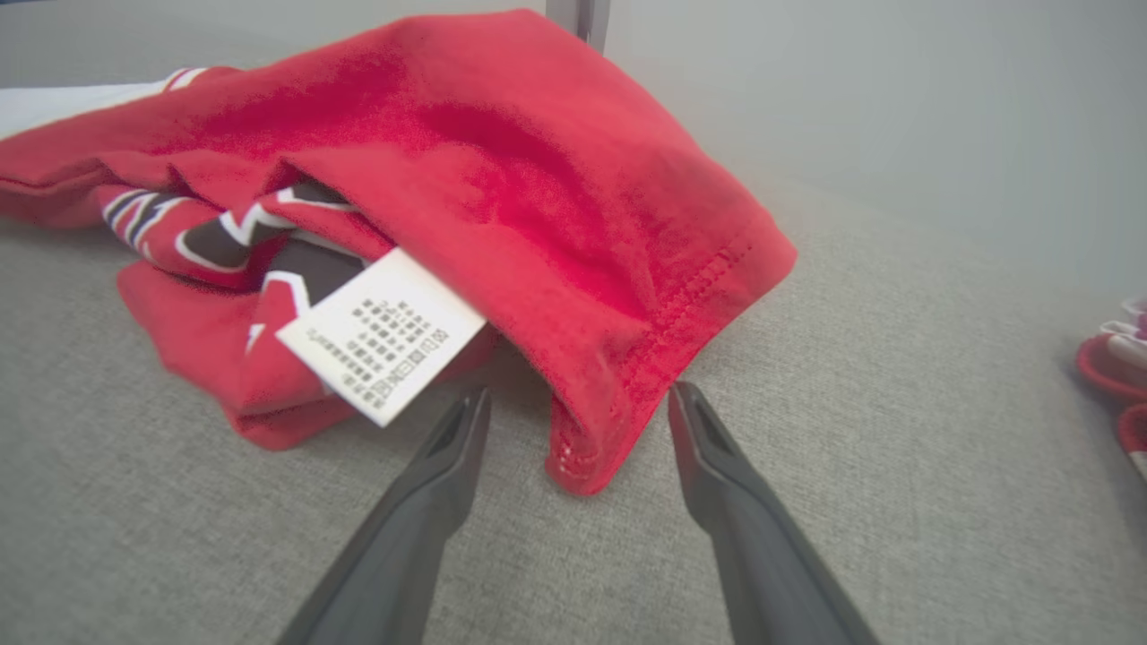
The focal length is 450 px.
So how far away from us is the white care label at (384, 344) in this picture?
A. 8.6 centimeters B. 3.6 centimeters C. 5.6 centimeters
A. 8.6 centimeters
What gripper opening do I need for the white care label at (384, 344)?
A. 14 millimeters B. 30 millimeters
B. 30 millimeters
